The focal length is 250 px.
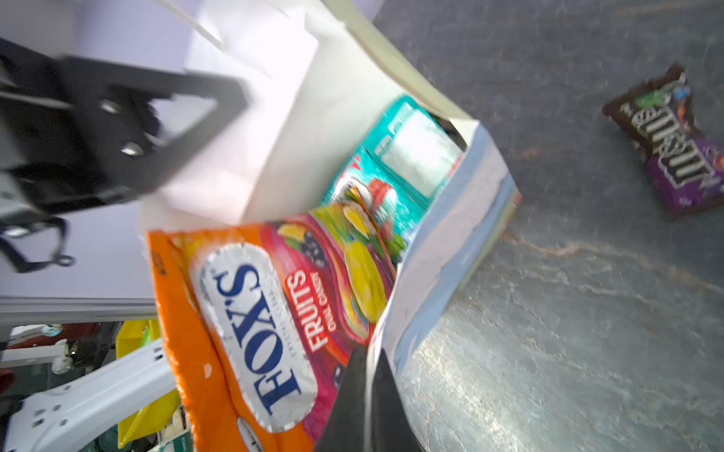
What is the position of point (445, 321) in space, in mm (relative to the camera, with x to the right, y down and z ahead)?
(101, 118, 315)

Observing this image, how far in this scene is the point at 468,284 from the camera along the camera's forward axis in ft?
1.02

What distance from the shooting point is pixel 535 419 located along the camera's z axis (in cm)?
24.9

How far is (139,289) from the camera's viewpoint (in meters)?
0.56

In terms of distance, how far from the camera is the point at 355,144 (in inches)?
7.78

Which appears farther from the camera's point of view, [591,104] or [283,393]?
[591,104]

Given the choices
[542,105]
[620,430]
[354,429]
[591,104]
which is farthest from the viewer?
[542,105]

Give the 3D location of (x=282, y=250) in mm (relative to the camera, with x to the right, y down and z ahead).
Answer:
(-46, 16, 143)

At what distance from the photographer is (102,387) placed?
269 millimetres

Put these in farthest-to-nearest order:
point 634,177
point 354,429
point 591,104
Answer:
point 591,104 → point 634,177 → point 354,429

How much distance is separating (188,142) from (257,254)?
0.239 ft

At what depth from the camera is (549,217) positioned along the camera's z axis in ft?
0.92

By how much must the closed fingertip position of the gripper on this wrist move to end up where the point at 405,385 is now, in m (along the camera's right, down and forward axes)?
(0.053, 0.148, 0.230)

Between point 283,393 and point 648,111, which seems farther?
point 648,111

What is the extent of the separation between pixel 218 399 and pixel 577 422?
0.30m

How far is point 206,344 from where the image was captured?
111mm

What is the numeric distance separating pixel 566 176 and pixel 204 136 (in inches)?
13.42

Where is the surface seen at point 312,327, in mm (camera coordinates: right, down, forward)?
(-28, 54, 136)

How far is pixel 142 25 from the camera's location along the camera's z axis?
0.37 meters

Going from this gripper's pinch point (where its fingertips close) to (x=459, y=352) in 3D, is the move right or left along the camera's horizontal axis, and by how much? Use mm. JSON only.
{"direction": "right", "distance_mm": 112}

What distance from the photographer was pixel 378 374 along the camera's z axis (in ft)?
0.26

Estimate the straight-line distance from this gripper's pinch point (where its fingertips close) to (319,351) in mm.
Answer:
46

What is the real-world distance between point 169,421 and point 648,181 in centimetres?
91.1

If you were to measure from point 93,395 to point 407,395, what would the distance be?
0.34 m

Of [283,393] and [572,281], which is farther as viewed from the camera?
[572,281]

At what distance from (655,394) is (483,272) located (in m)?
0.16

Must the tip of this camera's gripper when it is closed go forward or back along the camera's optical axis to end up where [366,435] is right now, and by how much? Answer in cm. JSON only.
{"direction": "back", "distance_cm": 3.4}
